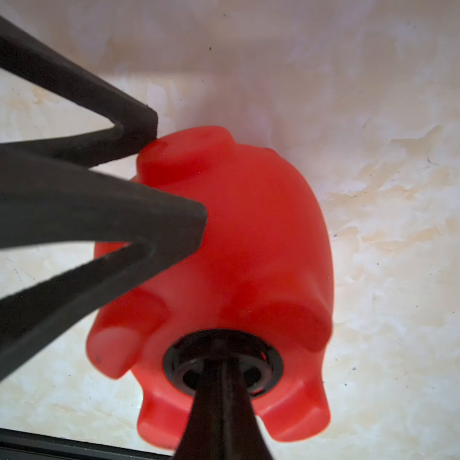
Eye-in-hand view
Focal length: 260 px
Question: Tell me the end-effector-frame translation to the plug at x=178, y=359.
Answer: left by 1.6 cm, up by 0.9 cm, back by 0.3 cm

